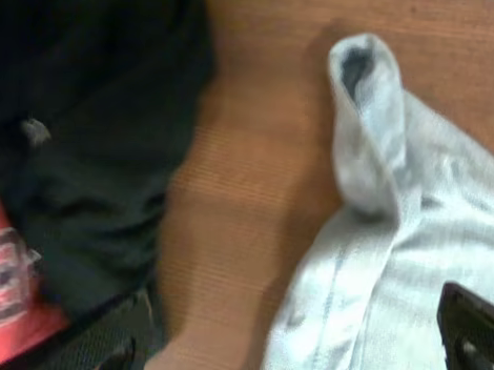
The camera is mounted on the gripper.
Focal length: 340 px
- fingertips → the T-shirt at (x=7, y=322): 164 mm
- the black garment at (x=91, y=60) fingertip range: 160 mm
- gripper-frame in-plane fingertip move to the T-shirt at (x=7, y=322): left 143 mm, then down 64 mm
